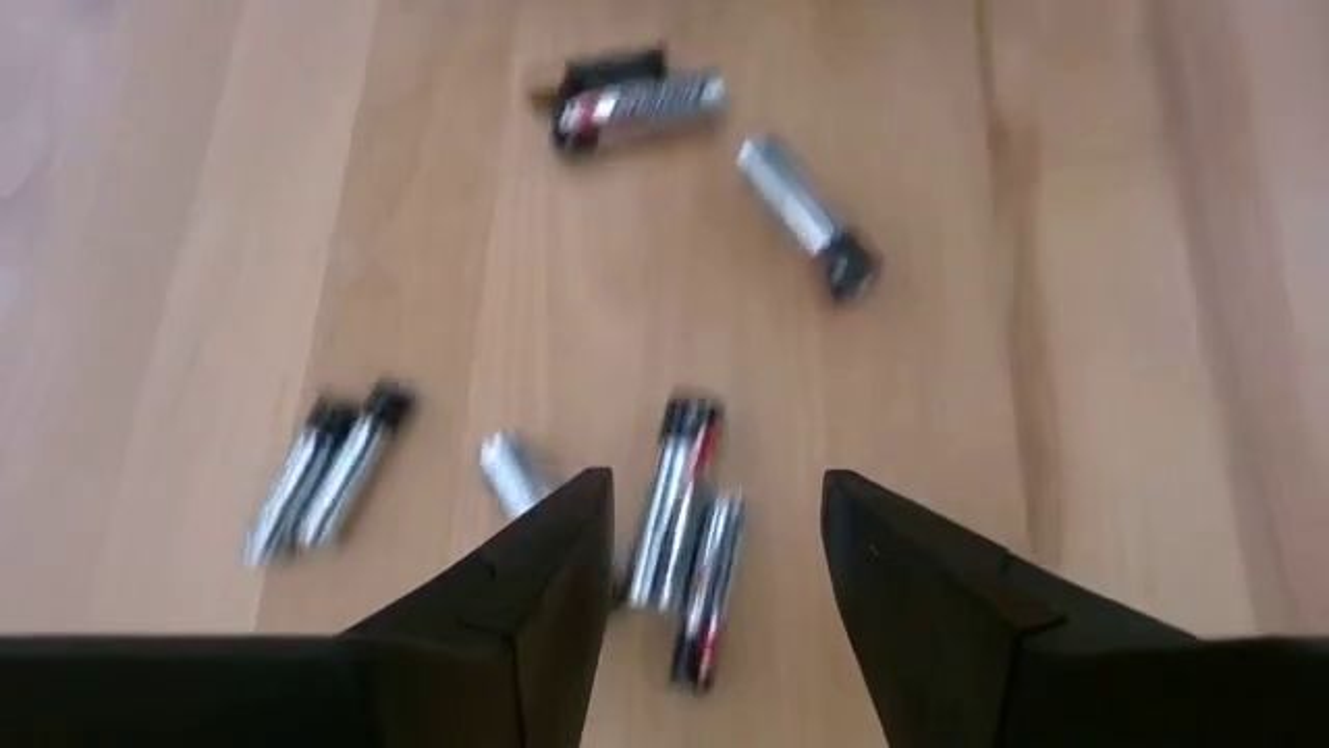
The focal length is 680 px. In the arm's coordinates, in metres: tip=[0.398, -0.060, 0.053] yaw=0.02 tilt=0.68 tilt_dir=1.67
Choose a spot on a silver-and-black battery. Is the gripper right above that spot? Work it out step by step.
Silver-and-black battery: pixel (769, 165)
Where the gripper would land: (728, 531)
Error right in the picture ~ 0.014 m
Error up in the picture ~ 0.095 m
Picture right, in the arm's axes = (cos(yaw), sin(yaw)) = (cos(0.02), sin(0.02)) = (1.000, 0.020)
Picture up, in the arm's axes = (-sin(yaw), cos(yaw)) = (-0.020, 1.000)
Move = error right * picture right + error up * picture up = 0.014 * (1.000, 0.020) + 0.095 * (-0.020, 1.000) = (0.012, 0.095) m
New position = tip + move = (0.398, -0.060) + (0.012, 0.095) = (0.410, 0.035) m
Length of the move = sqrt(0.012**2 + 0.095**2) = 0.096 m
Lined up (within 0.02 m)? 0.096 >= 0.02, so no
